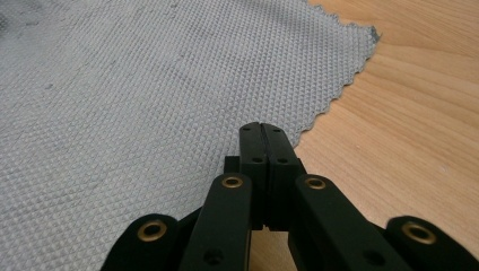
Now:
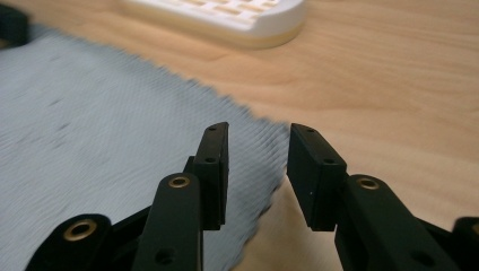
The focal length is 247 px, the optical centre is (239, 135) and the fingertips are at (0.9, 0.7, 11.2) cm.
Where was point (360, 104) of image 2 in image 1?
[434, 47]
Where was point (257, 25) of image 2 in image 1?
out of view
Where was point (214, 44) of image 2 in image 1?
out of view
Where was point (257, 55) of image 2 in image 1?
out of view
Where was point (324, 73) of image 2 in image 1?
[401, 18]
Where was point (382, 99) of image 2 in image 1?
[454, 47]
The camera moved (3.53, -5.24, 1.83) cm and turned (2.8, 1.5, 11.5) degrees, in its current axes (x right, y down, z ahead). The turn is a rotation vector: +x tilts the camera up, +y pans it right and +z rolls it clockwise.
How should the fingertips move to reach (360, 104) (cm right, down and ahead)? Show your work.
In image 1: (434, 47)
Lens distortion: small
Corrected for the turn = (434, 47) rotated by (-2.8, -1.5, -11.5) degrees = (401, 27)
Disparity in y = 27 − 104 = -77 px
Pixels from centre = 27 − 135 = -108 px
Depth = (focal length × move down − pixels from centre × move ahead) ÷ disparity = (247 × (-5.24) − (-108) × 1.83) ÷ (-77) = (-1294.28 − (-197.64)) ÷ (-77) = -1096.64 ÷ (-77) = 14.2 cm
Right of the camera = (x − centre x) × depth ÷ focal length = (360 − 239) × 14.2 ÷ 247 = 7.0 cm
Down from the camera = (y − centre y) × depth ÷ focal length = (104 − 135) × 14.2 ÷ 247 = -1.8 cm
Offset = (right, down, depth) − fingertips = (7.0, -1.8, 14.2) − (0.9, 0.7, 11.2) = (6.1, -2.5, 3.0) cm
Is that point where the fingertips would close? no
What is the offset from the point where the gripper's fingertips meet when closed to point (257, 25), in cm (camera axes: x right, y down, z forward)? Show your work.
In image 1: out of view, so can't triangulate
Depth by eye ≈ 15.7 cm
Right of the camera = (x − centre x) × depth ÷ focal length = (257 − 239) × 15.7 ÷ 247 = 1.1 cm
Down from the camera = (y − centre y) × depth ÷ focal length = (25 − 135) × 15.7 ÷ 247 = -7.0 cm
Offset = (right, down, depth) − fingertips = (1.1, -7.0, 15.7) − (0.9, 0.7, 11.2) = (0.2, -7.7, 4.5) cm
Is that point where the fingertips would close? no
